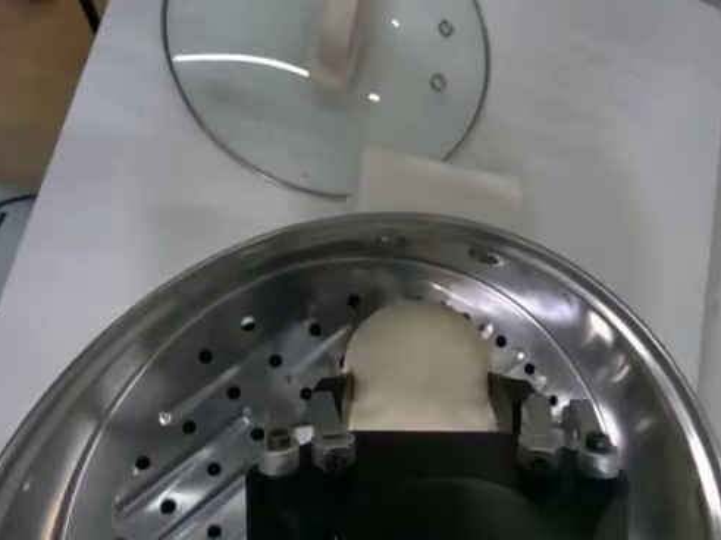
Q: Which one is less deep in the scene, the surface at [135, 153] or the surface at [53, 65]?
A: The surface at [135, 153]
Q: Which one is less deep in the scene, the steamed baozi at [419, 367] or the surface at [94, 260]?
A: The steamed baozi at [419, 367]
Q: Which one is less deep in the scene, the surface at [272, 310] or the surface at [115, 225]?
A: The surface at [272, 310]
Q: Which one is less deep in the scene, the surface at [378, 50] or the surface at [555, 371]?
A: The surface at [555, 371]
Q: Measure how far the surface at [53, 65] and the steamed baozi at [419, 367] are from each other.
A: 49.4 inches
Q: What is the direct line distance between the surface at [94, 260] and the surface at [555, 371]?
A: 13.3 inches
